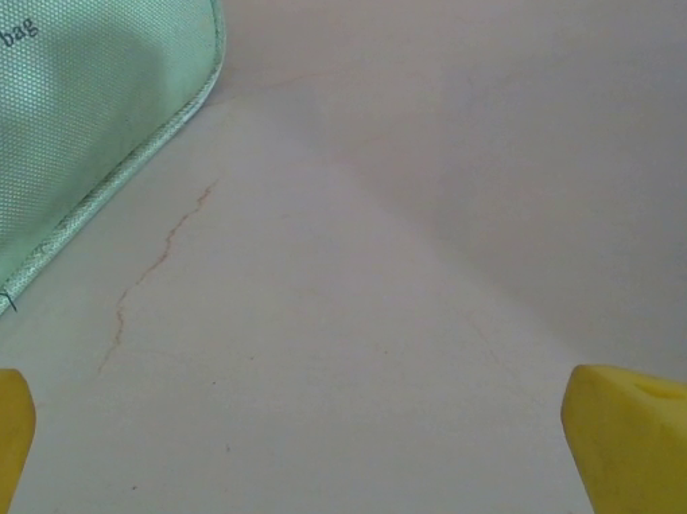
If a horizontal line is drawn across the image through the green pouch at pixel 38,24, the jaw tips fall below it.
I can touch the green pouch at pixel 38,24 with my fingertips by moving 10 centimeters left, 4 centimeters up and 14 centimeters forward.
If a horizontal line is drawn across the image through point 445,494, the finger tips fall above it.
